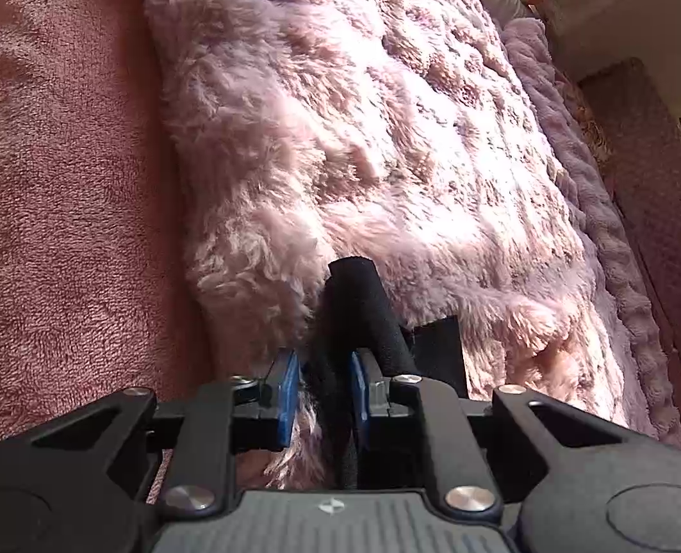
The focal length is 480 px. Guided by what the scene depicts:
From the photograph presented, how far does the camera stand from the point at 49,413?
128 millimetres

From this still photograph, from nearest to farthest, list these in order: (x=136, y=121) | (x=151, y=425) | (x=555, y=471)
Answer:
1. (x=555, y=471)
2. (x=151, y=425)
3. (x=136, y=121)

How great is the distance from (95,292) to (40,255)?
24 millimetres

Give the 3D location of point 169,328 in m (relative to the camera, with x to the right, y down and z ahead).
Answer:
(-0.063, 0.019, 0.168)

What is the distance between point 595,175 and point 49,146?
3.722 ft

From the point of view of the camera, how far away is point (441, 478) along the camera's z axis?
68 mm

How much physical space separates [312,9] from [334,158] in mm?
101

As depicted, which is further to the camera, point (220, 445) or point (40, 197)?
point (40, 197)

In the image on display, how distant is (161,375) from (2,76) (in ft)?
0.479

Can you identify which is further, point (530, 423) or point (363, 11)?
point (363, 11)

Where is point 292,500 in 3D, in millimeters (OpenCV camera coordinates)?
(-7, 32, 63)

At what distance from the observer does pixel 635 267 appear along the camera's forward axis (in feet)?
3.102

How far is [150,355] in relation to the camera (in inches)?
6.30

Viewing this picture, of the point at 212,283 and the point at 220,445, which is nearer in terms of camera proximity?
the point at 220,445

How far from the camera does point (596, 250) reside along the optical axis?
2.962 feet

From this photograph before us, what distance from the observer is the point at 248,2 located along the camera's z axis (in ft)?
0.650

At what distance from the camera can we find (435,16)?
17.91 inches

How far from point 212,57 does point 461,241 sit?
18.7cm

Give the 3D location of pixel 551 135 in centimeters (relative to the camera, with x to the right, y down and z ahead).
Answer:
(49.7, -32.3, 101.1)

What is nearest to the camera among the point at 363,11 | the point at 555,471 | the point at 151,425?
the point at 555,471

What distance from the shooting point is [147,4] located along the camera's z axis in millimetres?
194

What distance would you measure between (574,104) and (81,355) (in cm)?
176.5

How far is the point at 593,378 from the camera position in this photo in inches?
16.75
